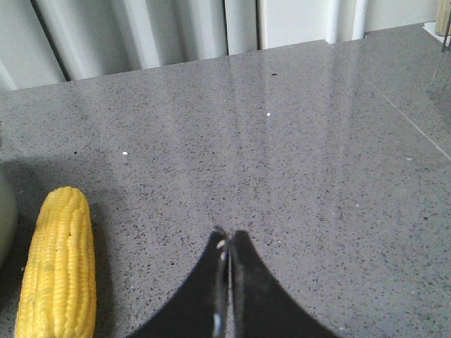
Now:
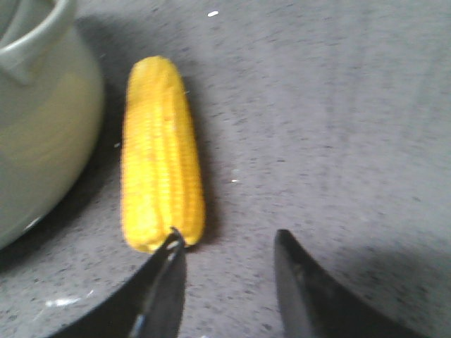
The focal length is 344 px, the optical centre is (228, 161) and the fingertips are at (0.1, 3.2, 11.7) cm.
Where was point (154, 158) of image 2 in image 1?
[52, 268]
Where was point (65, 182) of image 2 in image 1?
out of view
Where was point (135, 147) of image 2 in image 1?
[36, 261]
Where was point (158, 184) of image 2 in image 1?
[52, 290]
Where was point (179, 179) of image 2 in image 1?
[73, 285]
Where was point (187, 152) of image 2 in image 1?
[84, 262]
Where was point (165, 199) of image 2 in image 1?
[57, 303]
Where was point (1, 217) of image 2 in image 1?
out of view
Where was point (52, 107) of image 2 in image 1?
out of view
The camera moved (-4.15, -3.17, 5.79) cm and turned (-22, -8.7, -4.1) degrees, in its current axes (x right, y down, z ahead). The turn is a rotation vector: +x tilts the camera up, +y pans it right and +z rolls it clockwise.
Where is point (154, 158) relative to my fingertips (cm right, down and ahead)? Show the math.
Match in image 1: (52, 268)
Lens distortion: small
Without the rotation = (52, 268) rotated by (22, 8.7, 4.1) degrees = (117, 120)
Parallax in y = 120 - 158 = -38 px
Pixels from centre = 120 - 161 = -41 px
Depth = (focal length * move down - pixels from centre * move ahead) / parallax = (344 * (-3.17) - (-41) * 5.79) / (-38) = (-1090.48 - (-237.39)) / (-38) = -853.09 / (-38) = 22.4 cm
Right of the camera = (x - centre x) * depth / focal length = (154 - 228) * 22.4 / 344 = -4.8 cm
Down from the camera = (y - centre y) * depth / focal length = (158 - 161) * 22.4 / 344 = -0.2 cm
Offset = (right, down, depth) - fingertips = (-4.8, -0.2, 22.4) - (0.1, 3.2, 11.7) = (-4.9, -3.4, 10.7) cm
Between the fingers? no
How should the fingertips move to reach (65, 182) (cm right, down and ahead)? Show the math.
Match in image 1: out of view, so can't triangulate
Depth ≈ 24.6 cm
Right of the camera ≈ -11.5 cm
Down from the camera ≈ 1.4 cm
Offset = (right, down, depth) - fingertips = (-11.5, 1.4, 24.6) - (0.1, 3.2, 11.7) = (-11.6, -1.8, 12.9) cm
Between the fingers? no
